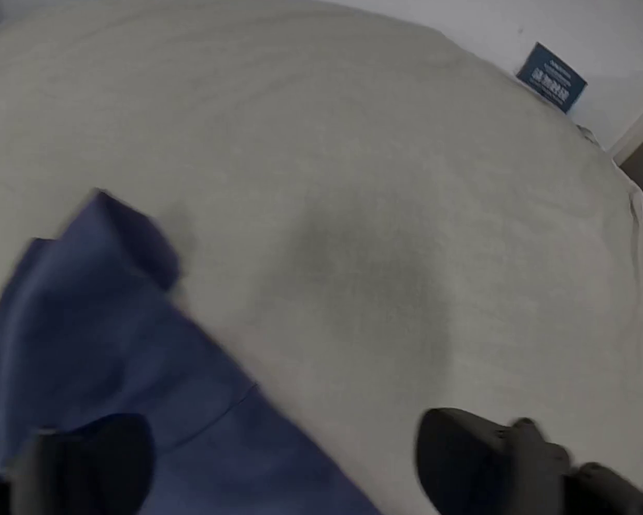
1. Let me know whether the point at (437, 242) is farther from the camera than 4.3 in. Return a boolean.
true
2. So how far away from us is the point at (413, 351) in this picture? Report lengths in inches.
6.2 in
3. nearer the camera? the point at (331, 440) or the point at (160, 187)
the point at (331, 440)
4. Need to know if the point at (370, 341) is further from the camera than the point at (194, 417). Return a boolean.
true
